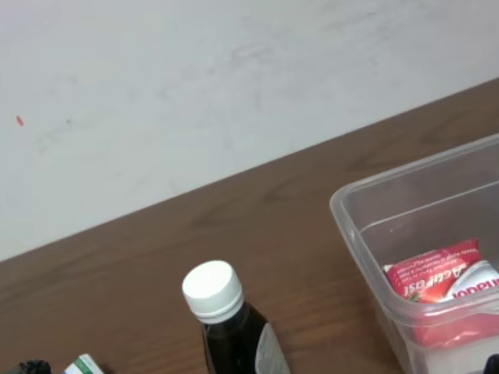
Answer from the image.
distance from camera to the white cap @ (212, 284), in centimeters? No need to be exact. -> Roughly 24 centimeters from the viewpoint.
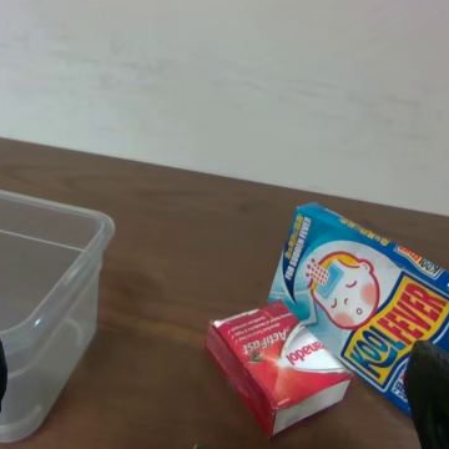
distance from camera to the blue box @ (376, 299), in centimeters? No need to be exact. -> Roughly 30 centimeters from the viewpoint.
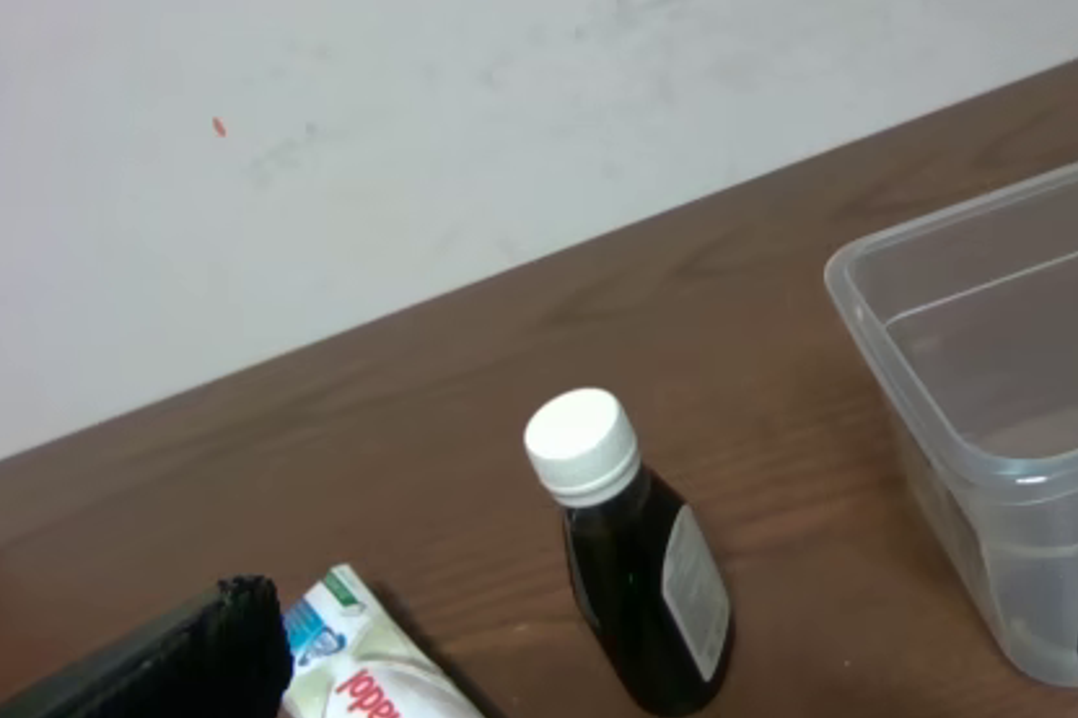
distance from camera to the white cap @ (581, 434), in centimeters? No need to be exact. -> Roughly 24 centimeters from the viewpoint.
